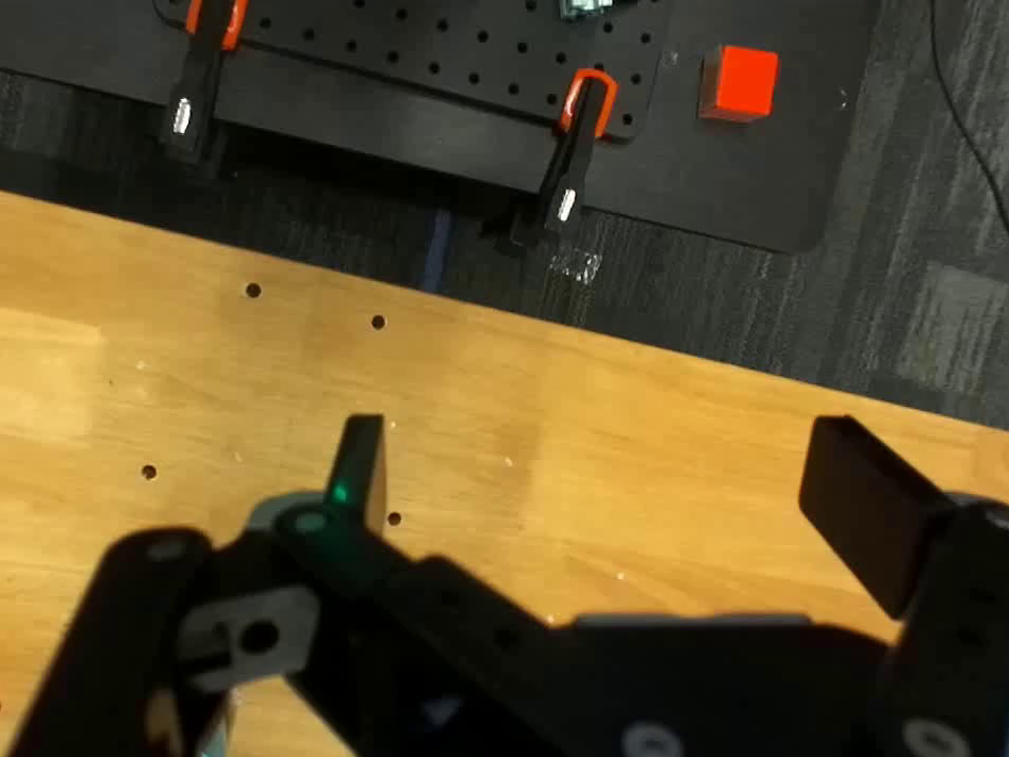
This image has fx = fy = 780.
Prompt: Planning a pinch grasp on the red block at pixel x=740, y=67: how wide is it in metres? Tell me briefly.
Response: Looks like 0.045 meters.

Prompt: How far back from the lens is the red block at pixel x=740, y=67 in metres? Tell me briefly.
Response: Roughly 0.500 meters.

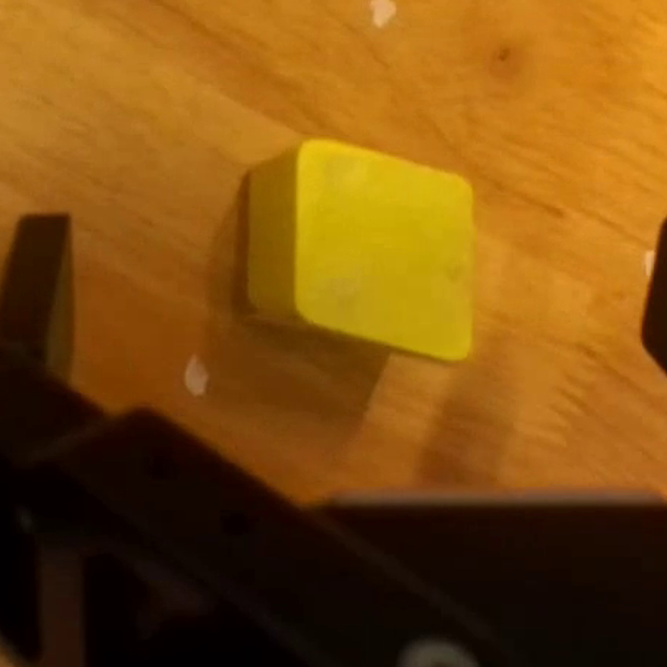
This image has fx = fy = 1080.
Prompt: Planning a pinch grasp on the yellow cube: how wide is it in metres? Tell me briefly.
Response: Looks like 0.040 meters.

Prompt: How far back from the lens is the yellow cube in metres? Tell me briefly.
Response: Roughly 0.182 meters.

